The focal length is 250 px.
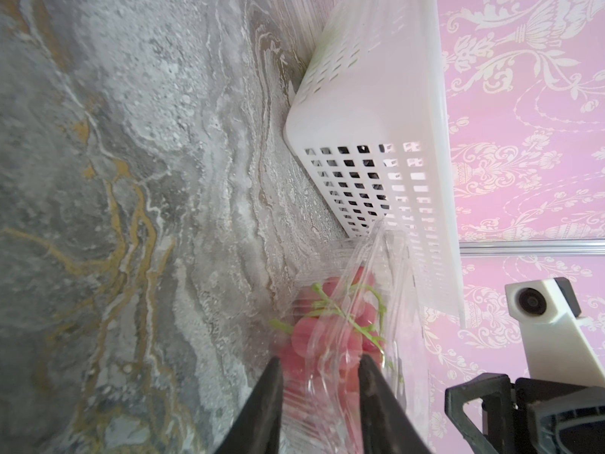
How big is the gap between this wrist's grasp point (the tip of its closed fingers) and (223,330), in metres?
0.060

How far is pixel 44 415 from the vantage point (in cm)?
8.0

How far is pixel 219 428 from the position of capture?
0.127 metres

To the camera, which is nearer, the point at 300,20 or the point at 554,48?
the point at 300,20

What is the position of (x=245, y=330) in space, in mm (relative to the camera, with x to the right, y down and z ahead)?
(-31, 54, 145)

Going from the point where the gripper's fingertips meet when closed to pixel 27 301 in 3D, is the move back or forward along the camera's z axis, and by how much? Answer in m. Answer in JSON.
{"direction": "back", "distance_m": 0.017}

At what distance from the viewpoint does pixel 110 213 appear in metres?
0.096

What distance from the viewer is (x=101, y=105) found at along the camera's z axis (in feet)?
0.314

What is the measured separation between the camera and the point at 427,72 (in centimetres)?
9.4

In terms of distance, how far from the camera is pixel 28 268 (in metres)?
0.079

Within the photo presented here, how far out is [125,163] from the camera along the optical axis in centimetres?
10.1

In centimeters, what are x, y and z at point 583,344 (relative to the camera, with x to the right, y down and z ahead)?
(20.6, 8.0, 17.1)

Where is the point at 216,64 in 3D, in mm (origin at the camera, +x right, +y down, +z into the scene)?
(-46, -83, 141)

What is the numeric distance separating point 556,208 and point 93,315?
0.903 metres

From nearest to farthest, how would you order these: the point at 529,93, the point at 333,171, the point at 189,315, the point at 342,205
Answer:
the point at 189,315 < the point at 333,171 < the point at 342,205 < the point at 529,93

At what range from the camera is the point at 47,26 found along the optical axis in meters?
0.085

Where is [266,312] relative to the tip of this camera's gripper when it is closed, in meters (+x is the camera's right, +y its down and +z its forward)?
(-0.029, 0.001, 0.065)

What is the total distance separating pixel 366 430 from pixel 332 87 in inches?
5.94

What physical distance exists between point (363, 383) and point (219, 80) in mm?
151

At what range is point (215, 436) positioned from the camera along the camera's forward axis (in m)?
0.125

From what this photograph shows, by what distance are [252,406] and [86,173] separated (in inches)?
3.47

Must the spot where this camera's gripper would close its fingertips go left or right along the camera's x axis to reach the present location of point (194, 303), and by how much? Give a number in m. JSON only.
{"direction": "left", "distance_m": 0.056}

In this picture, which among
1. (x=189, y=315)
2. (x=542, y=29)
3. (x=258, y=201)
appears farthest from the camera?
(x=542, y=29)

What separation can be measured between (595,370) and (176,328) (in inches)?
10.59

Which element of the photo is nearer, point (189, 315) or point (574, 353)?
point (189, 315)

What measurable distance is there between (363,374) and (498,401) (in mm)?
175

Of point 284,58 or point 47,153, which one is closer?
point 47,153
